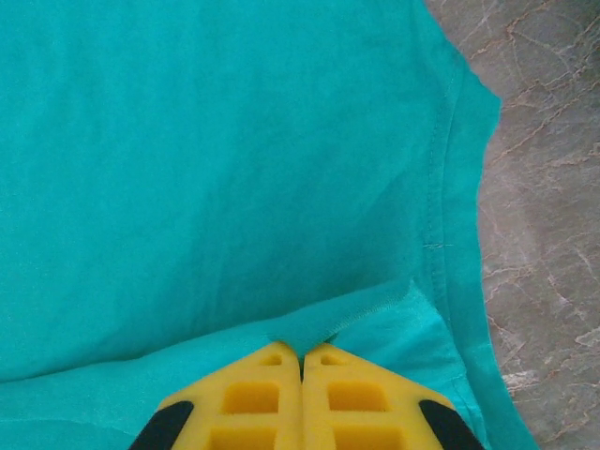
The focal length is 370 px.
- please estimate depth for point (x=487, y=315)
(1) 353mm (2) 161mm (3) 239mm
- (2) 161mm
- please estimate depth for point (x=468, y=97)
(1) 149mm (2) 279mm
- (1) 149mm
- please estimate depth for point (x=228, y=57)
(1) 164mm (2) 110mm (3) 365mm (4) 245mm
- (1) 164mm
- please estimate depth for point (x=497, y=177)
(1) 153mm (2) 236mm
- (1) 153mm
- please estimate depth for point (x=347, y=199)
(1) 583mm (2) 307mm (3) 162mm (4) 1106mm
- (3) 162mm
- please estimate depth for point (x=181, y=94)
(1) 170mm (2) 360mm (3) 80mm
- (1) 170mm
